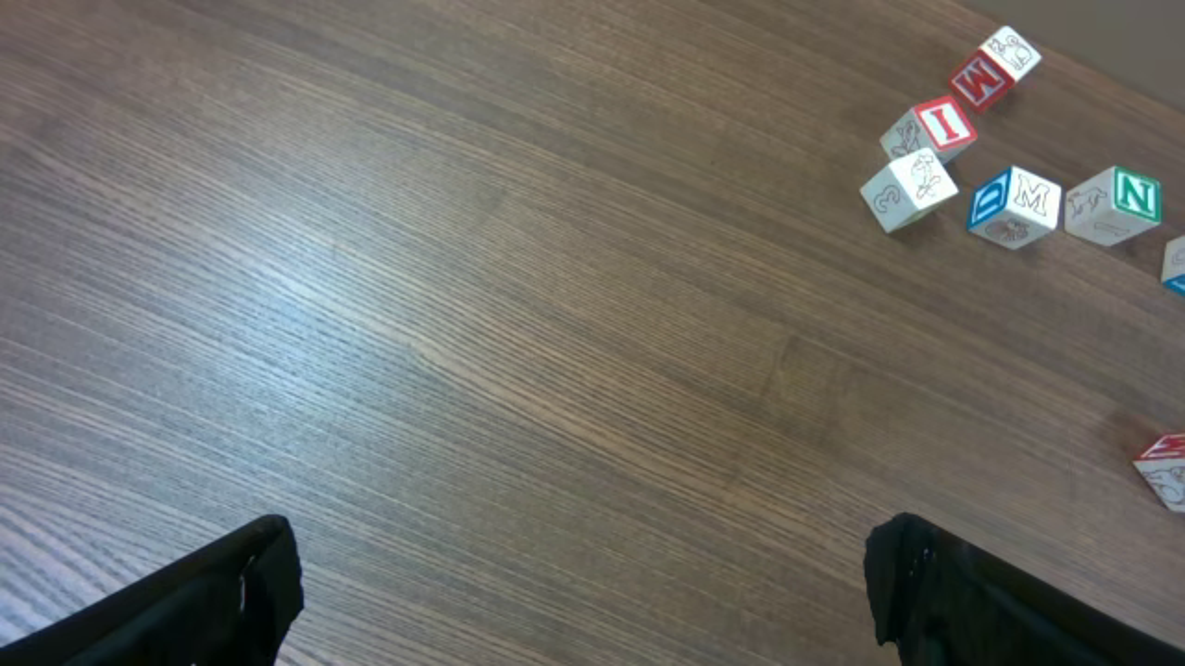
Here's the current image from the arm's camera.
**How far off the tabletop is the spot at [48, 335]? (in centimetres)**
~0.0 cm.

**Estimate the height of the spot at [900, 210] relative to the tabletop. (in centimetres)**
~1.8 cm.

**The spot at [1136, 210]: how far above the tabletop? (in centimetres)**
~3.1 cm.

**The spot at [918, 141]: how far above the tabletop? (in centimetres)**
~2.4 cm.

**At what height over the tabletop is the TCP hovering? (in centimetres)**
~17.5 cm.

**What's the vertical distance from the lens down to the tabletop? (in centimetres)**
~27.5 cm.

